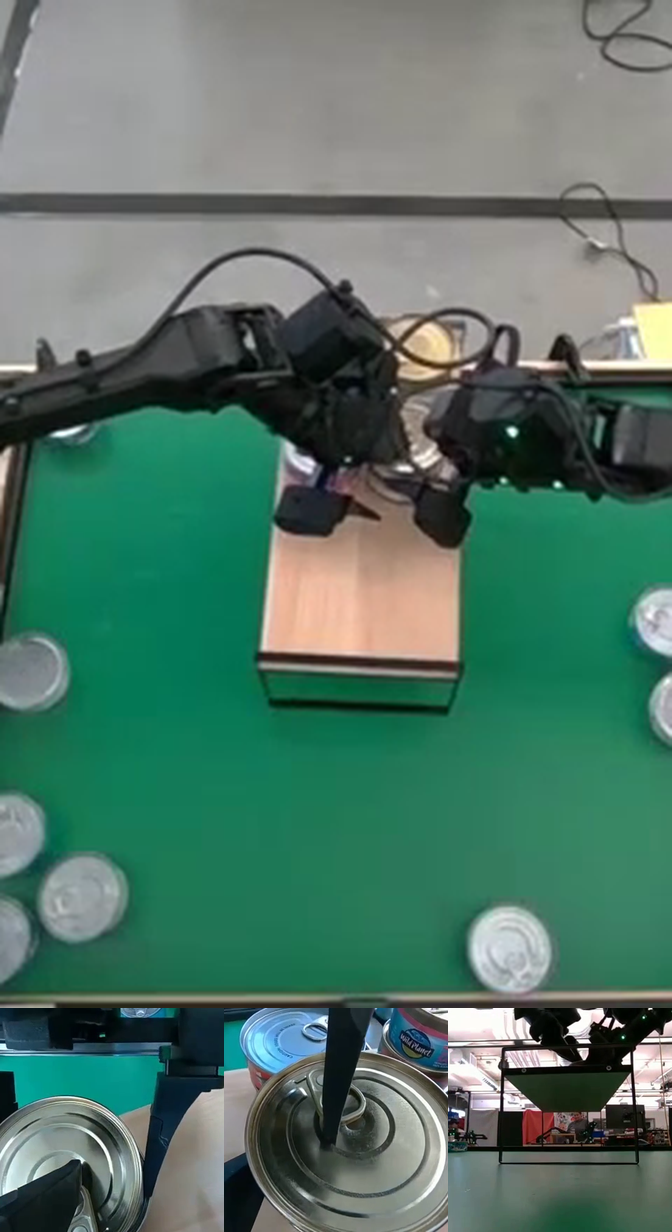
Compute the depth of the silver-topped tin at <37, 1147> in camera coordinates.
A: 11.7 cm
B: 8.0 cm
A
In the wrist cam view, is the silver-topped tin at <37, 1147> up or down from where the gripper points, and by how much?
up by 0.8 cm
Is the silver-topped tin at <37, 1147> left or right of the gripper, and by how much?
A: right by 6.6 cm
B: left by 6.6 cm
B
